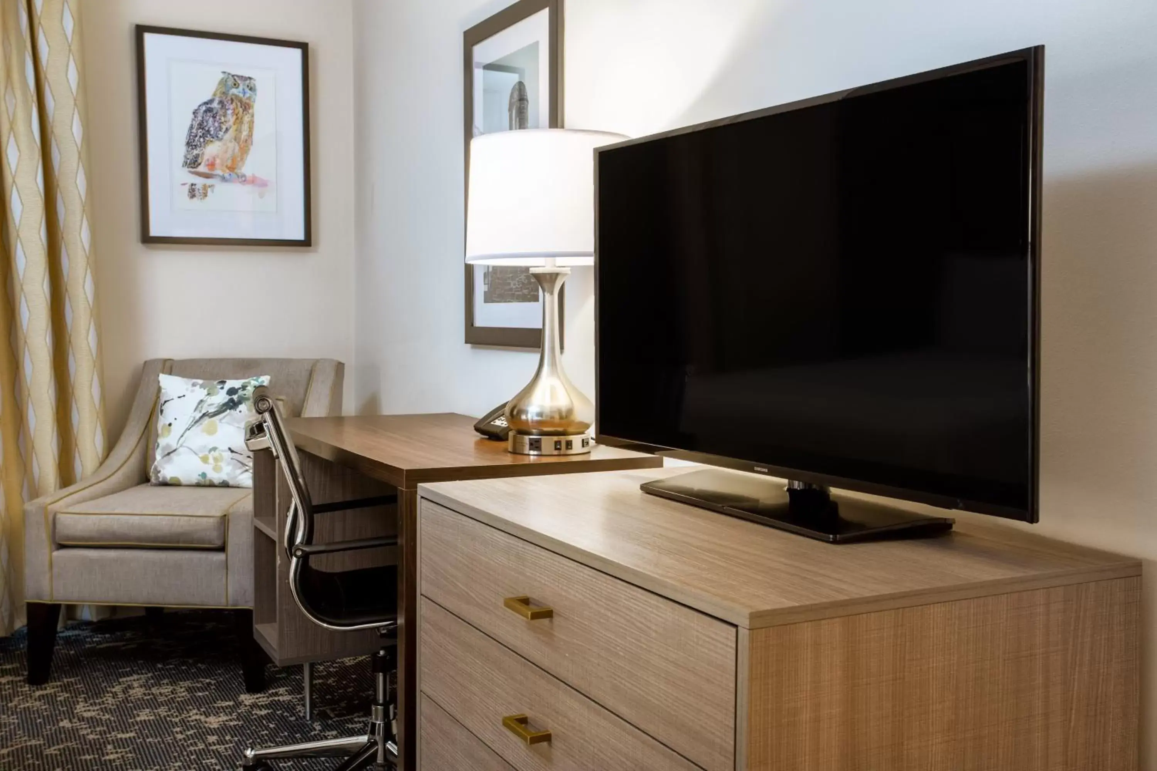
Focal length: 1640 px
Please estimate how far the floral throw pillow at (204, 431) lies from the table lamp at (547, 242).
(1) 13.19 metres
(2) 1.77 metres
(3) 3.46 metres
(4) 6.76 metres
2
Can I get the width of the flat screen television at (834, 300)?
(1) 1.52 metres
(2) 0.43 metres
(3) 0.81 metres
3
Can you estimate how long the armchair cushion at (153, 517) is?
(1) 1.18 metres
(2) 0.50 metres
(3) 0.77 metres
2
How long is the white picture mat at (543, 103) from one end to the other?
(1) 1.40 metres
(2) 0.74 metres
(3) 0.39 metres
2
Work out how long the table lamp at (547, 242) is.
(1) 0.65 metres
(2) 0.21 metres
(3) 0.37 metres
1
